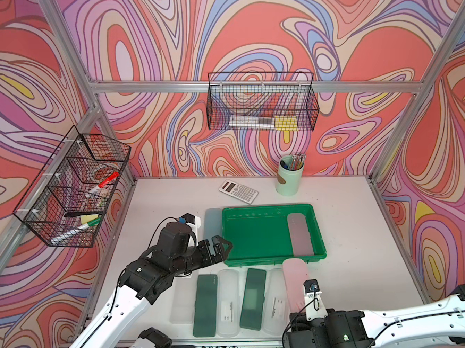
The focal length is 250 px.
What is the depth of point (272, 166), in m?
1.23
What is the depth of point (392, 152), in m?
1.13
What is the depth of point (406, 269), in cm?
93.5
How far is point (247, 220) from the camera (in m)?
1.07
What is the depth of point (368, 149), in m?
1.16
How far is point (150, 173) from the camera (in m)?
1.26
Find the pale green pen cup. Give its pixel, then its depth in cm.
(288, 181), 109.8 cm
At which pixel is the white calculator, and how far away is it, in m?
(238, 191), 1.158 m
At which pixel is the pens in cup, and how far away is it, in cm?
(296, 162), 107.1 cm
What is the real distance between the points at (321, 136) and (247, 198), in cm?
42.2
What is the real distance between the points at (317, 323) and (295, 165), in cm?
66.2
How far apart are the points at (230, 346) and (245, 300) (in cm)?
14.5
